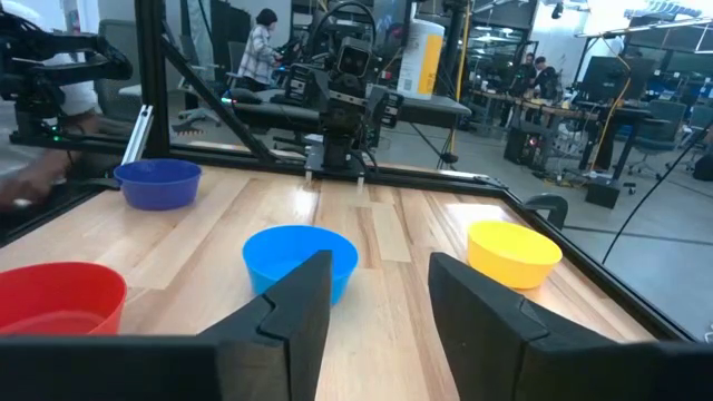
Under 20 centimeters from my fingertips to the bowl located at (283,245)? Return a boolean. false
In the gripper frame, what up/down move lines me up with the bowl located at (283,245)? down by 13.8 centimeters
